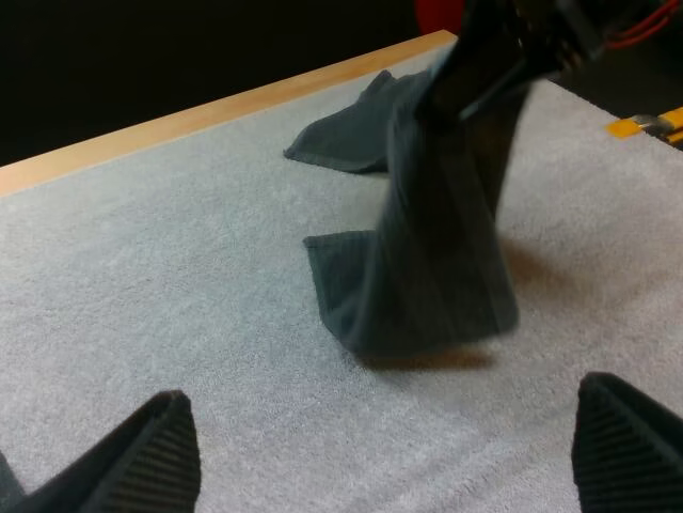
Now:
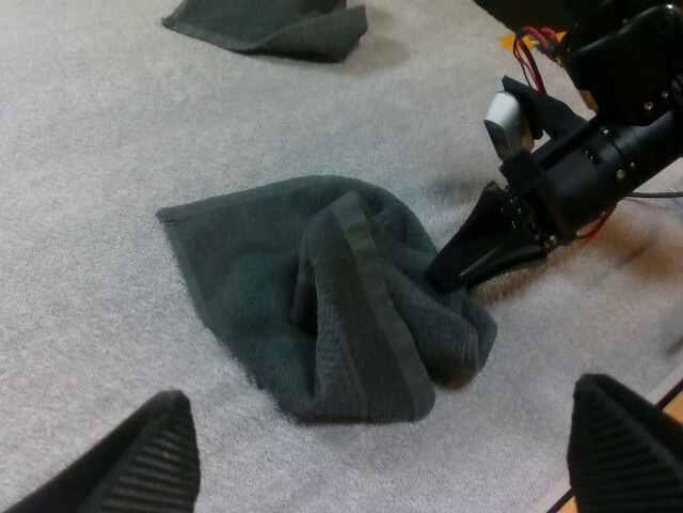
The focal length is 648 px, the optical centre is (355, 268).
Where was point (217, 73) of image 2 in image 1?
[334, 193]
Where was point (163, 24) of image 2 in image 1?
[285, 155]
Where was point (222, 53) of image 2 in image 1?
[338, 175]
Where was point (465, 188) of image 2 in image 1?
[586, 281]
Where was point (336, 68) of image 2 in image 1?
hidden
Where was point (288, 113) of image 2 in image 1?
hidden
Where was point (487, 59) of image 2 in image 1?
[594, 148]
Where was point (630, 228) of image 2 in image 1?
out of view
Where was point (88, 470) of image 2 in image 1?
on the gripper
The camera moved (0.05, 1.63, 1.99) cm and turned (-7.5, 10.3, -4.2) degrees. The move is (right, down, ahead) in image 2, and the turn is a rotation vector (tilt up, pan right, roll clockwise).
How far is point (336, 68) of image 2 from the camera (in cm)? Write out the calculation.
Same point in image 1: hidden, so can't triangulate
Depth ~ 65.1 cm
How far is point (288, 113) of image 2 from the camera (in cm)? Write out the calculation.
Same point in image 1: hidden, so can't triangulate
Depth ~ 59.4 cm
